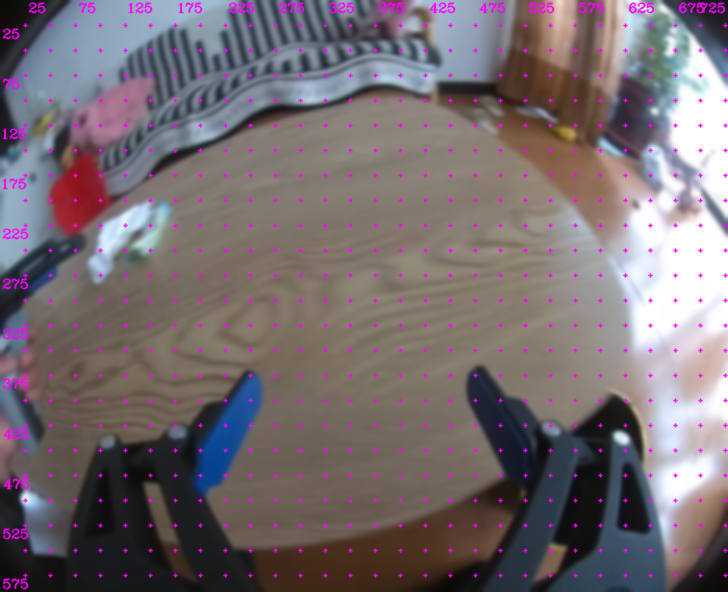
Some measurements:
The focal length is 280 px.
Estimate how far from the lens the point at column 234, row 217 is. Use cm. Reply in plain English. Seen from the camera, the point at column 234, row 217 lies at a depth of 25.0 cm.
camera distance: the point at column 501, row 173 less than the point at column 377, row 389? no
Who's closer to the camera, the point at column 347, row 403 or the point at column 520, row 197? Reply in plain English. Between the point at column 520, row 197 and the point at column 347, row 403, the nearer to the camera turns out to be the point at column 347, row 403.
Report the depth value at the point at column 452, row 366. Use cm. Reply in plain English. The depth of the point at column 452, row 366 is 15.3 cm.
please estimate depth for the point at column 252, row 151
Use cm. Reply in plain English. From the viewpoint of this photo, the point at column 252, row 151 is 33.0 cm away.
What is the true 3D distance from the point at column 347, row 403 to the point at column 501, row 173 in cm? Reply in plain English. The straight-line distance between the point at column 347, row 403 and the point at column 501, row 173 is 26.3 cm.
